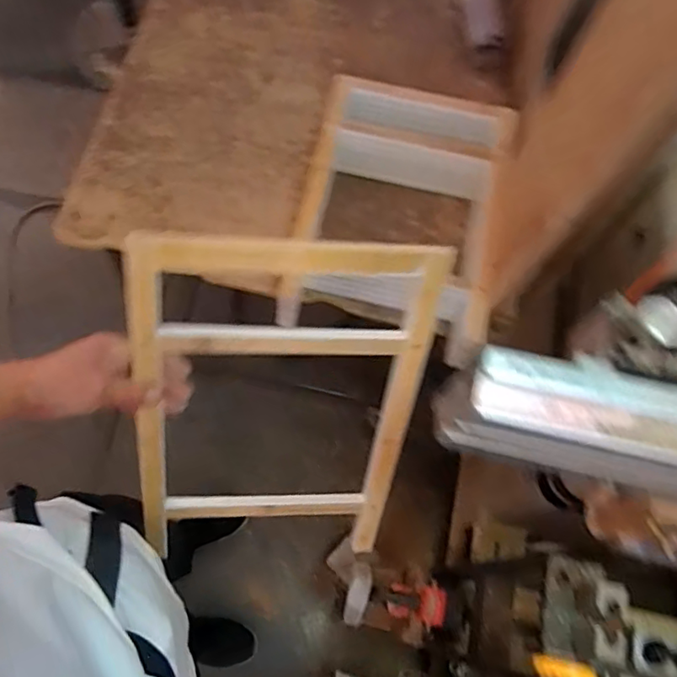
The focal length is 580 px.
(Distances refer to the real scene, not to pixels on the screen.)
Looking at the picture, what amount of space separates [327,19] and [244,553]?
3.823ft

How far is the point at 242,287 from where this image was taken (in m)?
0.88

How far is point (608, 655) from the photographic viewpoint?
0.49m

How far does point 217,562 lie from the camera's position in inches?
53.36

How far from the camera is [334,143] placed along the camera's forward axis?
0.98m

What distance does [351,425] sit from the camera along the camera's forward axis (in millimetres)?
1477

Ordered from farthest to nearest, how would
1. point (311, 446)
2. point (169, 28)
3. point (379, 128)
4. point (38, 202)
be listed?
point (38, 202) → point (311, 446) → point (169, 28) → point (379, 128)

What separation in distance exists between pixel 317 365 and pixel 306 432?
0.18 m

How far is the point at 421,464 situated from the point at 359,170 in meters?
0.86

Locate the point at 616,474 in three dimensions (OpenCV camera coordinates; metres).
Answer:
(0.148, 0.074, 0.324)

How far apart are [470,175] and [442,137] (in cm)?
7.4

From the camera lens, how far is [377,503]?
68.5 cm

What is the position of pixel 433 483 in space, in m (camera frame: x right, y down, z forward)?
(0.244, 0.383, 1.514)

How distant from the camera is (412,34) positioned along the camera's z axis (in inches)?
45.39

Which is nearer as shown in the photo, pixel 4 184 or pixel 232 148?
pixel 232 148

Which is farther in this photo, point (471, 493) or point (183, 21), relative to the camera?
point (471, 493)

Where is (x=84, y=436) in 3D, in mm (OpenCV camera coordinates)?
(-711, 274, 1535)

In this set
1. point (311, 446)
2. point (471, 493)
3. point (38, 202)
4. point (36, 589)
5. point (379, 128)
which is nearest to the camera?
point (36, 589)

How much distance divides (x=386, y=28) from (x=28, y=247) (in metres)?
1.05

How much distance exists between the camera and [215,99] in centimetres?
107.8

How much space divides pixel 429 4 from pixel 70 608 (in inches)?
46.95

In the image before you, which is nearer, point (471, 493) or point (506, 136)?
point (506, 136)

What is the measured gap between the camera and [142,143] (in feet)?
3.32
